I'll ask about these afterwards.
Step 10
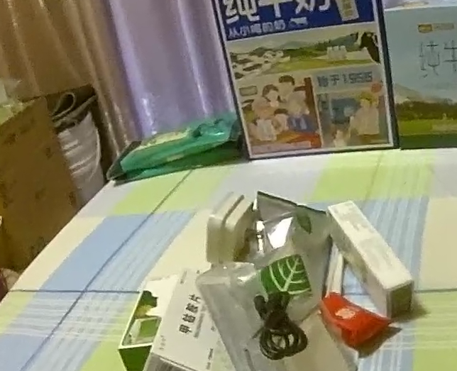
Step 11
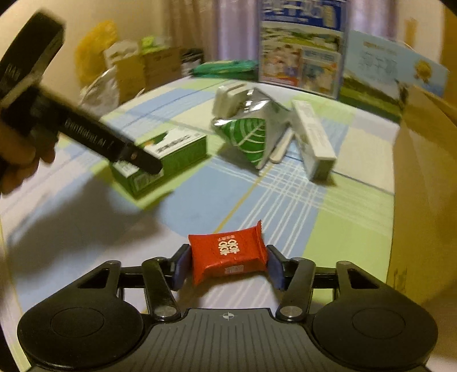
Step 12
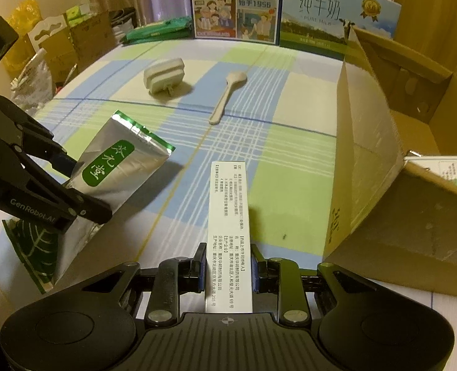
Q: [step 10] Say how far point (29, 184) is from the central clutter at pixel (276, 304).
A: ~1227 millimetres
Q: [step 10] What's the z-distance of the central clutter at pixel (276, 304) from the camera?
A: I'd say 343 millimetres.
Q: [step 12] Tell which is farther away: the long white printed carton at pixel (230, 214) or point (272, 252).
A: My answer is point (272, 252).
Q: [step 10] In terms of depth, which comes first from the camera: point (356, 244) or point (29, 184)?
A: Point (356, 244) is closer.
